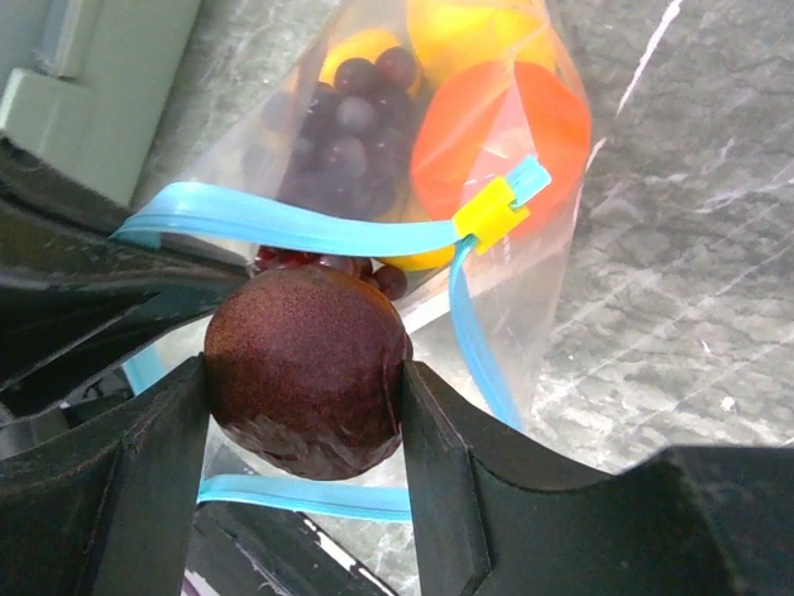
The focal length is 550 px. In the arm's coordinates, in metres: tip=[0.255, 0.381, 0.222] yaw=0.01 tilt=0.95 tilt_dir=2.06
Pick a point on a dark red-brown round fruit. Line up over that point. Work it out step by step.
Dark red-brown round fruit: pixel (307, 342)
Going straight down, the gripper lands at: (309, 370)
Offset right in the picture ≈ 0.009 m
Offset up in the picture ≈ 0.010 m
Picture right, in the arm's axes = (cos(yaw), sin(yaw)) = (cos(0.01), sin(0.01)) = (1.000, 0.010)
Picture up, in the arm's axes = (-sin(yaw), cos(yaw)) = (-0.010, 1.000)
Move = offset right × picture right + offset up × picture up = 0.009 × (1.000, 0.010) + 0.010 × (-0.010, 1.000) = (0.009, 0.010) m
New position = tip + move = (0.255, 0.381) + (0.009, 0.010) = (0.264, 0.391) m
Length of the move = √(0.009² + 0.010²) = 0.013 m
Lined up before the move (within 0.02 m)? 0.013 < 0.02, so yes
